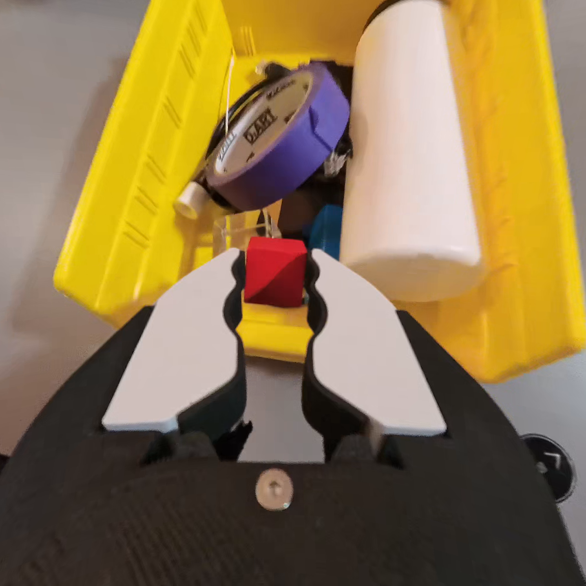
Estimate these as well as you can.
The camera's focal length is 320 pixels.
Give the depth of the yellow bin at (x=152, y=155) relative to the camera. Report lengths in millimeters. 187
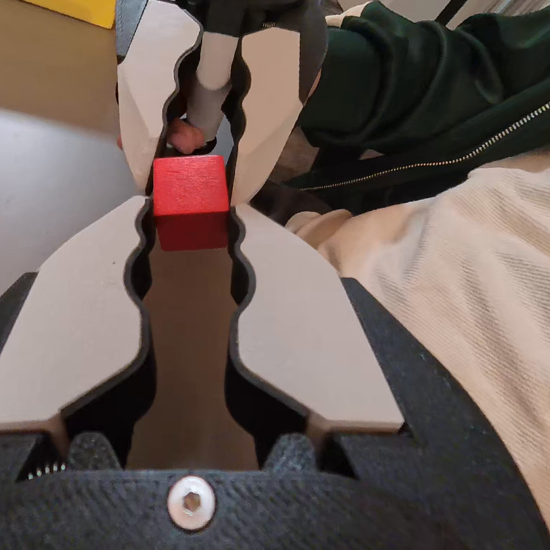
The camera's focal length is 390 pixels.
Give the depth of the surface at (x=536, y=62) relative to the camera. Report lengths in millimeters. 349
